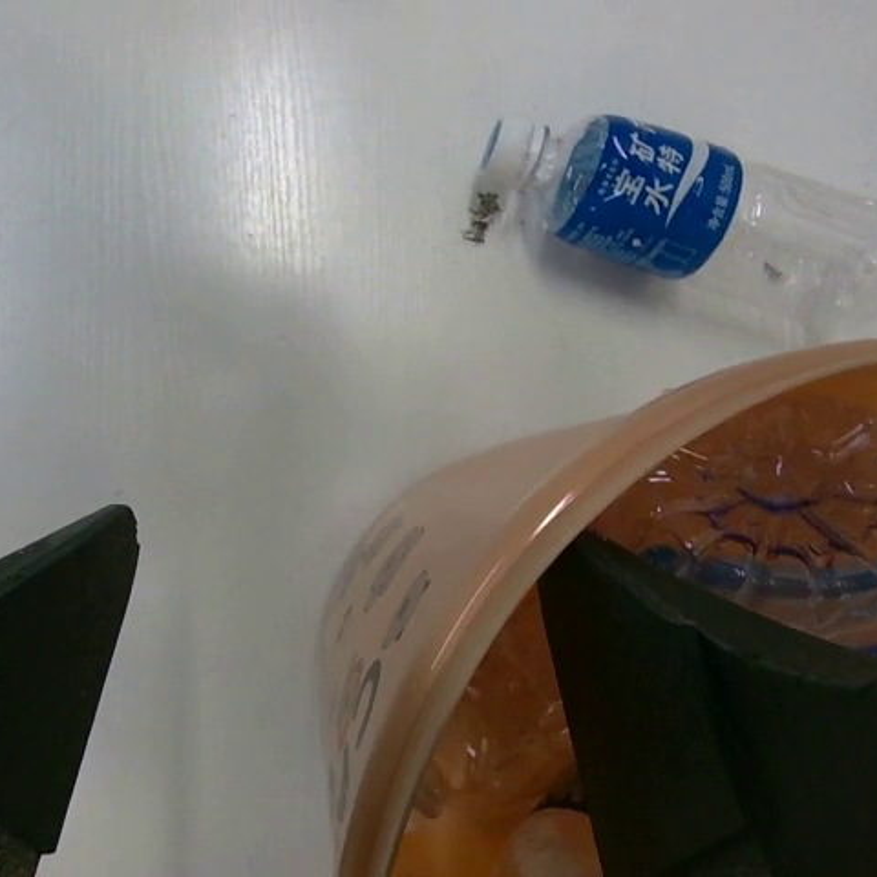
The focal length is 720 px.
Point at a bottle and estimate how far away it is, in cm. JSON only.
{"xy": [801, 256], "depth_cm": 39.3}
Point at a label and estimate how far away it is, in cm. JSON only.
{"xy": [658, 205], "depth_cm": 32.4}
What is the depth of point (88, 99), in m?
0.349
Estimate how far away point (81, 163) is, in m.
0.347
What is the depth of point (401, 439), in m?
0.361
